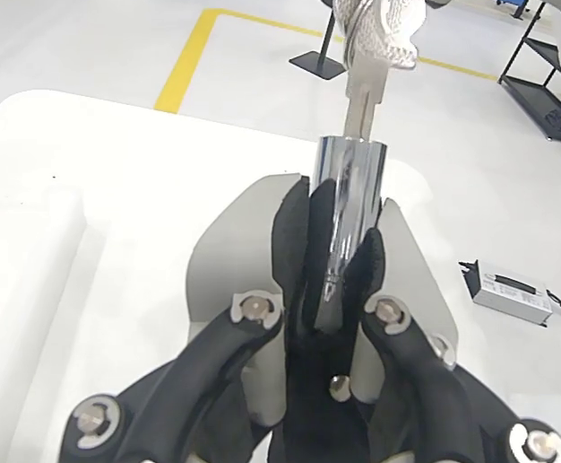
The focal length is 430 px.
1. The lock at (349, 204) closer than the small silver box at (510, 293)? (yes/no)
yes
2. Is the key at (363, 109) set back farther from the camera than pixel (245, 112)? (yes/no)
no
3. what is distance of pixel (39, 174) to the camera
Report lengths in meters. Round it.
0.48 m
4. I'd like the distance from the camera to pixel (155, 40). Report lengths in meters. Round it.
2.25 m
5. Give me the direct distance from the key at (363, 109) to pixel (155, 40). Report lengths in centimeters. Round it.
245 cm
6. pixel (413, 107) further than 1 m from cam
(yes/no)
yes
